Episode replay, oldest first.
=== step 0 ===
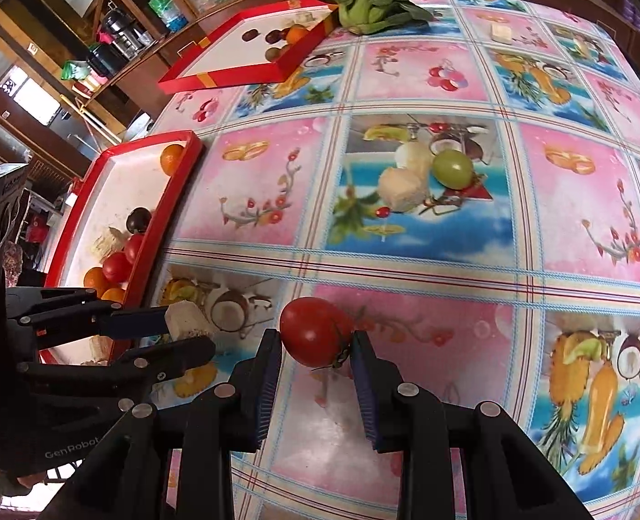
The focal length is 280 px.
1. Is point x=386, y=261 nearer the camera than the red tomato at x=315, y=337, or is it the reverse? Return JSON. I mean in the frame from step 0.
{"estimate": "red tomato at x=315, y=337"}
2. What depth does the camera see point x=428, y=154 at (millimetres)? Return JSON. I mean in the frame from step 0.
{"estimate_mm": 183}
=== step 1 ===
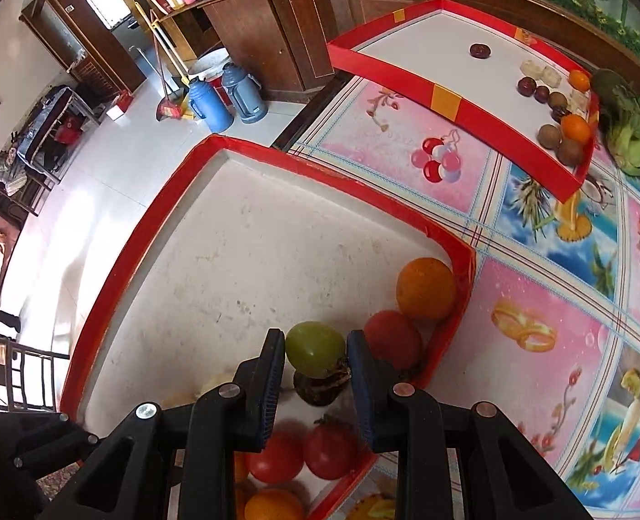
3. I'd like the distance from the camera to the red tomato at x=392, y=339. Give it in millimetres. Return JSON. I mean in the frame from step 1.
{"estimate_mm": 130}
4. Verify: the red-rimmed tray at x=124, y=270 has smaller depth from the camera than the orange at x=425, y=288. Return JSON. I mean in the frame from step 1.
{"estimate": false}
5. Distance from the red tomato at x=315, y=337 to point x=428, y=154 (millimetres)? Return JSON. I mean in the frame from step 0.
{"estimate_mm": 154}
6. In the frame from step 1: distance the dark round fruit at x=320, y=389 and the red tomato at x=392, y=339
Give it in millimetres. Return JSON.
{"estimate_mm": 45}
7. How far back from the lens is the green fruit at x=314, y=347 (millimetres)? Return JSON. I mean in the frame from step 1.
{"estimate_mm": 113}
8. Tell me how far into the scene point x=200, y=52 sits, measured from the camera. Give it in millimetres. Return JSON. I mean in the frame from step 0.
{"estimate_mm": 382}
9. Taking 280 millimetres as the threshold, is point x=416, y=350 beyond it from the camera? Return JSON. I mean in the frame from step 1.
{"estimate": false}
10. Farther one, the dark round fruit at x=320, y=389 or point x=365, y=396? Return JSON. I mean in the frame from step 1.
{"estimate": "dark round fruit at x=320, y=389"}
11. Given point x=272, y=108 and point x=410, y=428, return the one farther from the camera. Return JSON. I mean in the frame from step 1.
{"estimate": "point x=272, y=108"}
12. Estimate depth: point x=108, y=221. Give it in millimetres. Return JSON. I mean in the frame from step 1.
{"estimate_mm": 1429}
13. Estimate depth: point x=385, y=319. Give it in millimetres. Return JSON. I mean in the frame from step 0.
{"estimate_mm": 154}
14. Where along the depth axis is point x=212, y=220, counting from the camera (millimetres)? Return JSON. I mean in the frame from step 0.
{"estimate_mm": 226}
